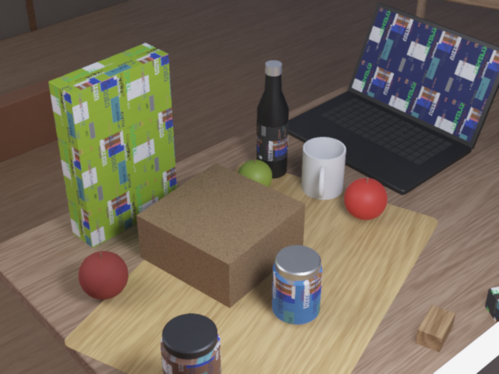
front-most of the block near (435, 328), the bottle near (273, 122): block
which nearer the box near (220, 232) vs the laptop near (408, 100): box
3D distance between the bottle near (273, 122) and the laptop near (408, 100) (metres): 0.38
